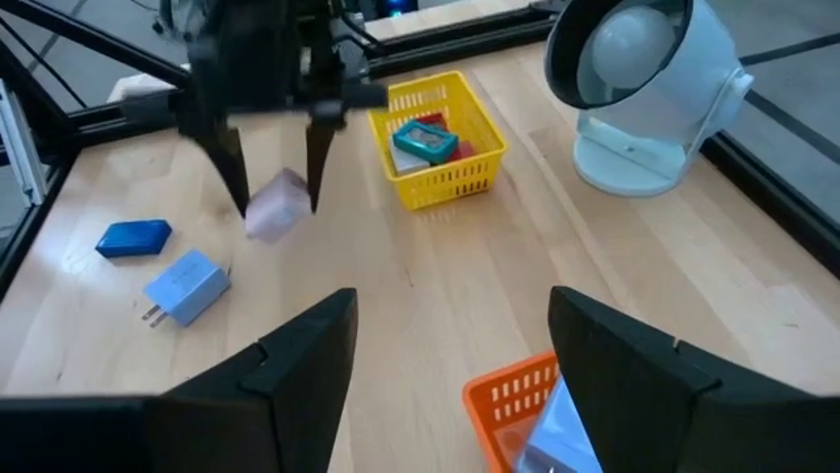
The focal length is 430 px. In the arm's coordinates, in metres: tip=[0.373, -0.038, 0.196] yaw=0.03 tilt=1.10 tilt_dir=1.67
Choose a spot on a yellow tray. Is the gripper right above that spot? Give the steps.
Yellow tray: at (450, 181)
Going straight down, the gripper lands: below the image
Offset right in the image ≈ -0.005 m
Offset up in the image ≈ 0.241 m
Image right, in the arm's axes = (cos(yaw), sin(yaw)) = (cos(0.03), sin(0.03)) = (1.000, 0.030)
Image up, in the arm's axes = (-sin(yaw), cos(yaw)) = (-0.030, 1.000)
Move = offset right * image right + offset up * image up = -0.005 * (1.000, 0.030) + 0.241 * (-0.030, 1.000) = (-0.012, 0.241) m
New position = tip + move = (0.373, -0.038) + (-0.012, 0.241) = (0.361, 0.203) m
Length of the move = sqrt((-0.012)^2 + 0.241^2) = 0.241 m
Lined up (within 0.02 m)? 0.241 >= 0.02, so no
